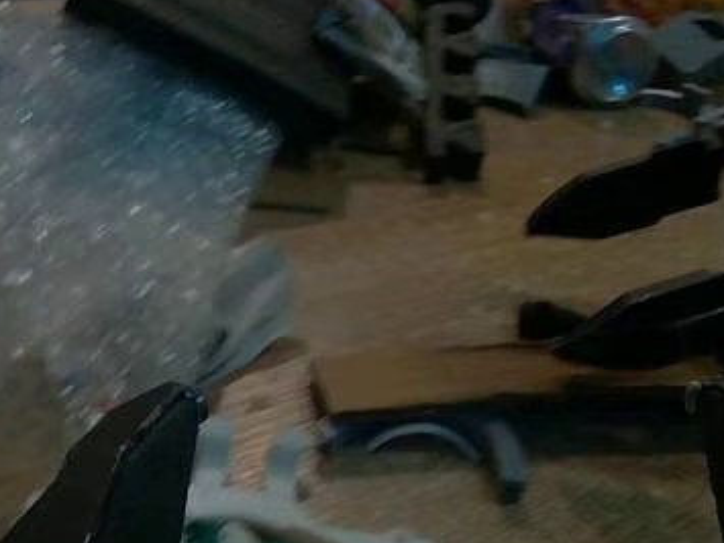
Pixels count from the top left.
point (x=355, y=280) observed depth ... 13.8 inches
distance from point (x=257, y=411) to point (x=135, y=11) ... 8.0 inches
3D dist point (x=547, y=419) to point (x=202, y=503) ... 4.8 inches
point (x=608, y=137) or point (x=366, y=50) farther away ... point (x=608, y=137)
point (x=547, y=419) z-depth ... 11.1 inches
